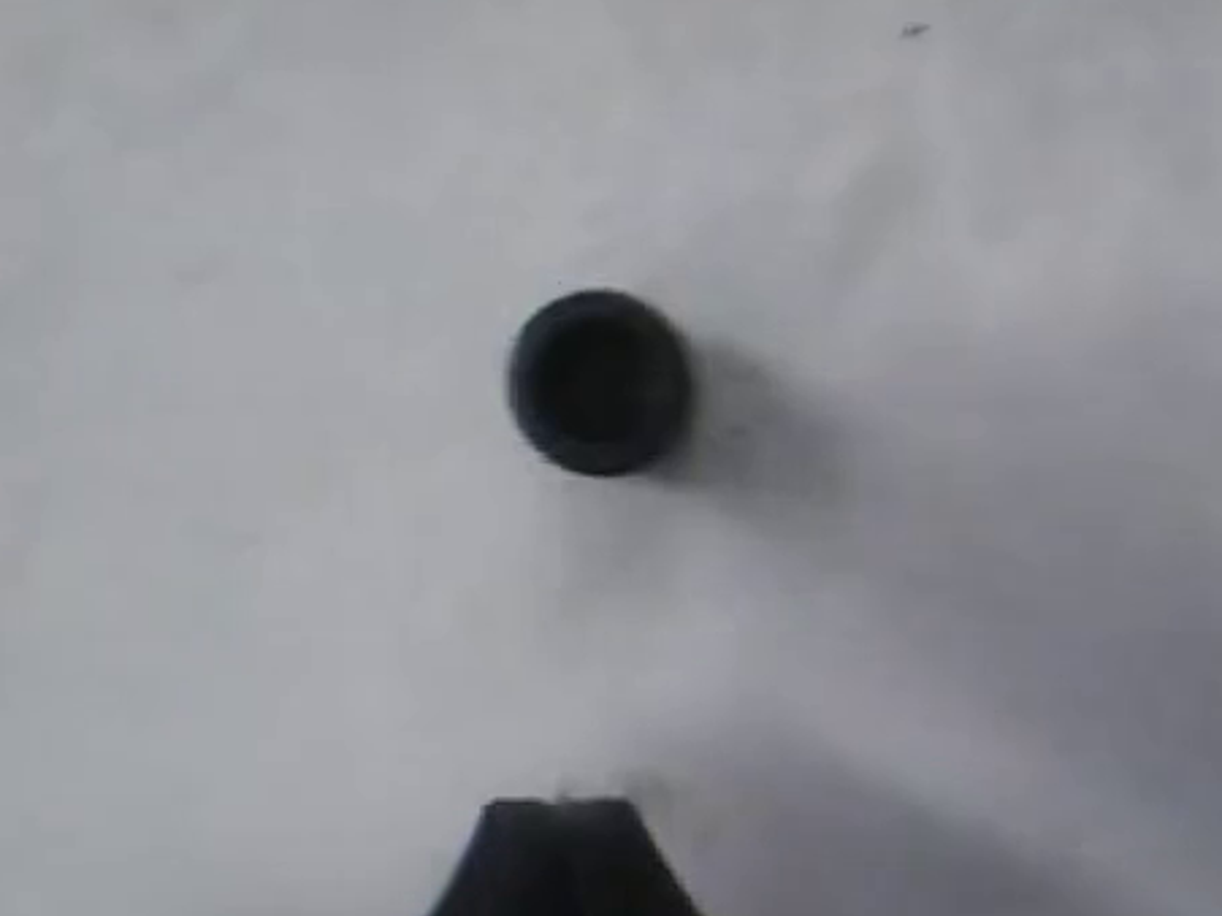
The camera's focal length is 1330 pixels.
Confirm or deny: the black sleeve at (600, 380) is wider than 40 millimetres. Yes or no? No.
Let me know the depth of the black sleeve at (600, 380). 129 millimetres.
